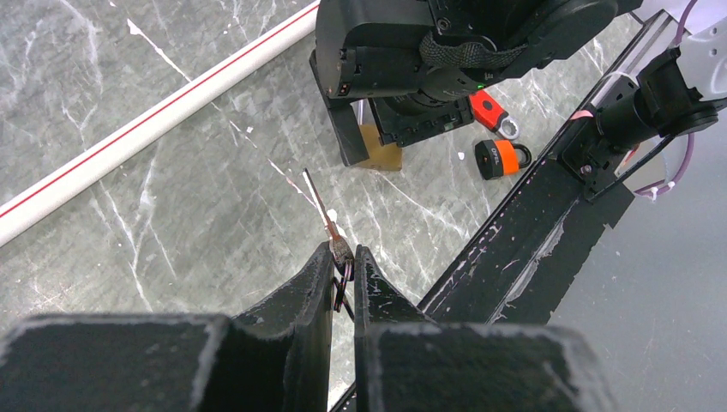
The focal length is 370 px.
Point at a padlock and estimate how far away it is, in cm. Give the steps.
Location: (498, 162)
Opposite edges: (499, 140), (507, 174)
Size in pixels = √((507 − 499)² + (174 − 140)²) = 35 px
Physical size ≈ 4.2 cm
Distance = focal length × physical size / size in pixels = 370 × 4.2 / 35 = 44.4 cm
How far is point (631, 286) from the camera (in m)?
0.450
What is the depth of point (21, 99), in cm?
34.4
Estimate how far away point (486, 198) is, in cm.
43.6
